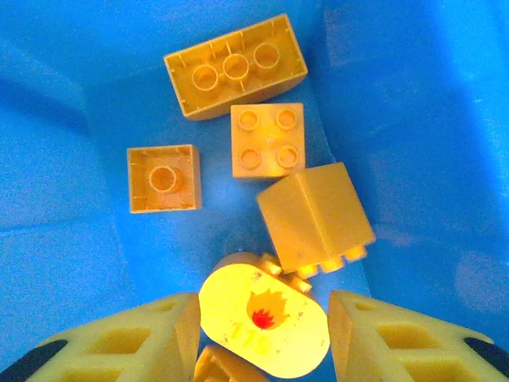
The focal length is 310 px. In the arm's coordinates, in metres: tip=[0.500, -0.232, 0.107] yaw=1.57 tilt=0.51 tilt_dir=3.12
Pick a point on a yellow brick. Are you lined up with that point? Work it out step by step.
Yellow brick: at (248, 65)
Where the gripper would land: (261, 277)
Offset right in the image ≈ -0.006 m
Offset up in the image ≈ 0.100 m
Image right, in the arm's axes = (cos(yaw), sin(yaw)) = (cos(1.57), sin(1.57)) = (0.001, 1.000)
Image up, in the arm's axes = (-sin(yaw), cos(yaw)) = (-1.000, 0.001)
Move = offset right · image right + offset up · image up = -0.006 · (0.001, 1.000) + 0.100 · (-1.000, 0.001) = (-0.100, -0.006) m
New position = tip + move = (0.500, -0.232) + (-0.100, -0.006) = (0.400, -0.238) m
Length of the move = √((-0.100)² + (-0.006)²) = 0.100 m
Lined up (within 0.02 m)? 0.100 ≥ 0.02, so no
